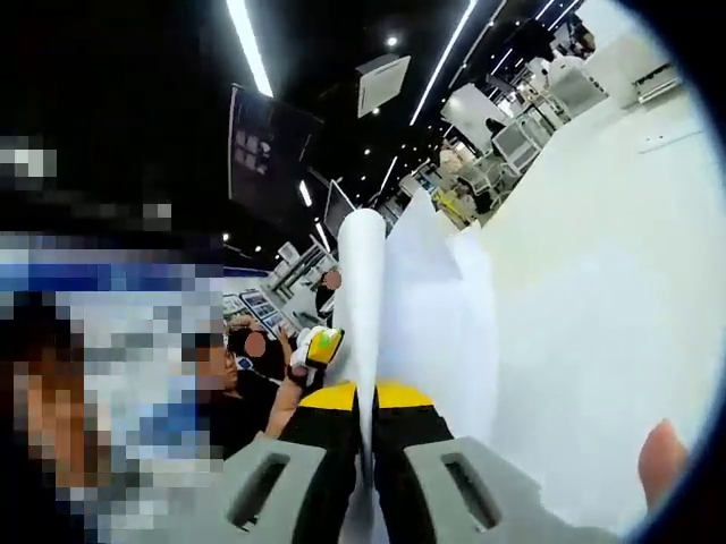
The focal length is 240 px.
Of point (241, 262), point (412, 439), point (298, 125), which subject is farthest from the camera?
point (241, 262)

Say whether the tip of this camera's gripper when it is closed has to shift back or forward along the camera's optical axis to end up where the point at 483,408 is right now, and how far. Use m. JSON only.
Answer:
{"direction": "forward", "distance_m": 0.033}

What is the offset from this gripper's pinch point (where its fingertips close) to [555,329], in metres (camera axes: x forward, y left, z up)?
(0.029, -0.156, 0.008)

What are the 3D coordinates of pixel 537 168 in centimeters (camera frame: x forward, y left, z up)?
(52.0, -51.5, 32.0)

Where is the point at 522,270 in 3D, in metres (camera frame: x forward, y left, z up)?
(0.273, -0.214, 0.007)

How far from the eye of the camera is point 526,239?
320mm

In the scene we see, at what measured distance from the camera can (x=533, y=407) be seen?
12.0cm

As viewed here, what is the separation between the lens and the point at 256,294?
13.191 feet

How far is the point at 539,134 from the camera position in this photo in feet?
6.742

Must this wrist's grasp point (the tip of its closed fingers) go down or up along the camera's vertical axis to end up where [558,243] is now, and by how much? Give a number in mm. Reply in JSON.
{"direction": "up", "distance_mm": 98}

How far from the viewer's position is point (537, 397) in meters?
0.124

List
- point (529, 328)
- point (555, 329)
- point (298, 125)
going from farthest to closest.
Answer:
point (298, 125) → point (529, 328) → point (555, 329)

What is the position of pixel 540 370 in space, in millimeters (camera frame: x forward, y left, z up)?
(140, -140, -75)

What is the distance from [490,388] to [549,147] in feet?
2.718

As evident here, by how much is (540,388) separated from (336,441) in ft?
0.516

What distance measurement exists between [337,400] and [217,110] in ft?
8.686

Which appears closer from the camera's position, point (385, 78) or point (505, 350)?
point (505, 350)

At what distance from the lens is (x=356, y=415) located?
3.59 inches

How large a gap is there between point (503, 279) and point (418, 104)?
5.322 metres

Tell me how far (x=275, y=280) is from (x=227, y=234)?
5.320 feet

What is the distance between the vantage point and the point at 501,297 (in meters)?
0.273

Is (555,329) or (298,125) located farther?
(298,125)

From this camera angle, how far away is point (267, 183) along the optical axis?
813 millimetres

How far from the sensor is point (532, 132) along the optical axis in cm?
202.9

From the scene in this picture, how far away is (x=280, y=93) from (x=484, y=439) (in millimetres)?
2958

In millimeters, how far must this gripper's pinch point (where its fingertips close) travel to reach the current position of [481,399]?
115

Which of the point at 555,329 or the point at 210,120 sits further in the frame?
the point at 210,120
